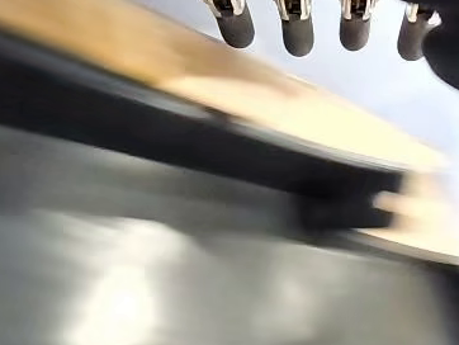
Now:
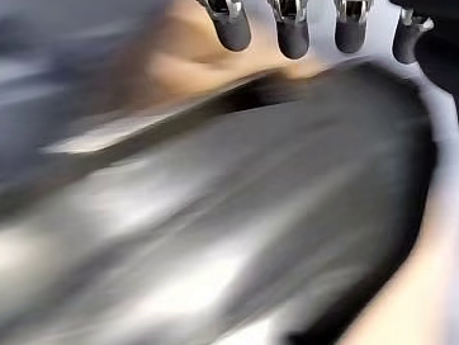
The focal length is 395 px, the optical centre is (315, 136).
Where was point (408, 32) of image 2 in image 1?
on the gripper
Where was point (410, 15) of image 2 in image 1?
on the gripper
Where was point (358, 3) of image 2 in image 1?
on the gripper
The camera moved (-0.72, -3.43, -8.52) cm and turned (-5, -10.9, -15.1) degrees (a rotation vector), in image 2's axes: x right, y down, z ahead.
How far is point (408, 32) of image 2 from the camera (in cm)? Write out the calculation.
Same point in image 1: it moves with the camera, so can't triangulate
Depth ≈ 16.0 cm
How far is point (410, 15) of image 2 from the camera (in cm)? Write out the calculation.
Same point in image 1: it moves with the camera, so can't triangulate
Depth ≈ 15.0 cm
